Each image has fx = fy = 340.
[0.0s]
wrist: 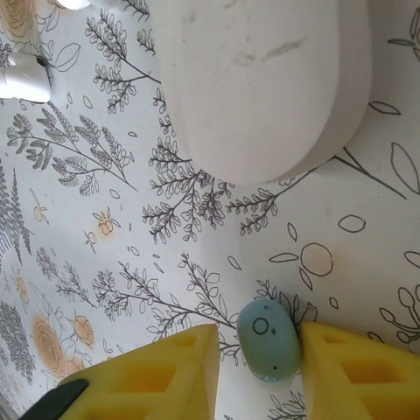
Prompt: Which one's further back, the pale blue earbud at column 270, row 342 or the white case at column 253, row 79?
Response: The pale blue earbud.

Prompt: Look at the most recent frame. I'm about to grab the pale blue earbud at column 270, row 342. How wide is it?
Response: Approximately 15 mm.

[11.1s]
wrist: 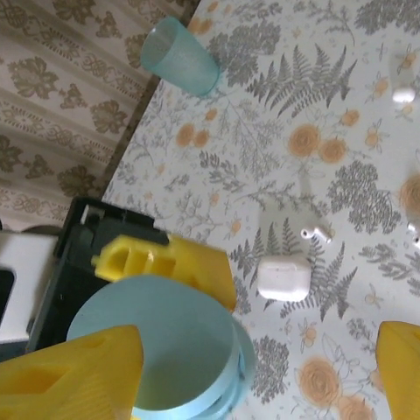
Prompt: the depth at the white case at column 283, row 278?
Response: Approximately 340 mm.

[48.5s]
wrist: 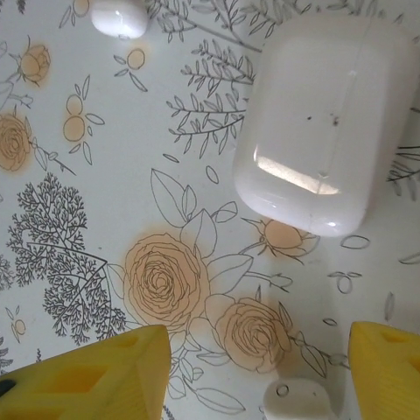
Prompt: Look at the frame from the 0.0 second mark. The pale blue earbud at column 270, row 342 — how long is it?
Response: Approximately 21 mm.

